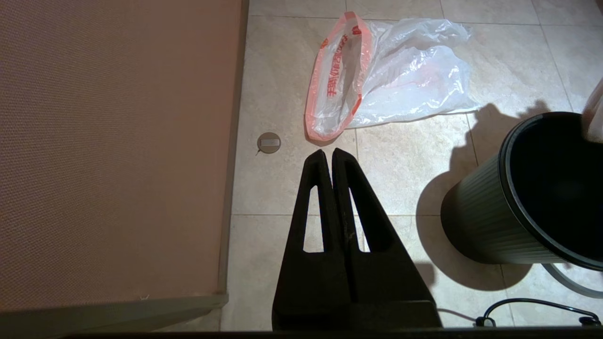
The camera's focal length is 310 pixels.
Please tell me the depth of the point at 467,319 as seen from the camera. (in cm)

65.6 centimetres

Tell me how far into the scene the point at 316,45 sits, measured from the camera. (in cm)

91.6 centimetres

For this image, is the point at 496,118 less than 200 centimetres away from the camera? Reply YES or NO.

YES

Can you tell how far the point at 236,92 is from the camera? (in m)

0.772 metres

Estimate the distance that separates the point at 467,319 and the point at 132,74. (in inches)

30.0 inches

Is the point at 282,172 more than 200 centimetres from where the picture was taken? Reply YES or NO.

NO

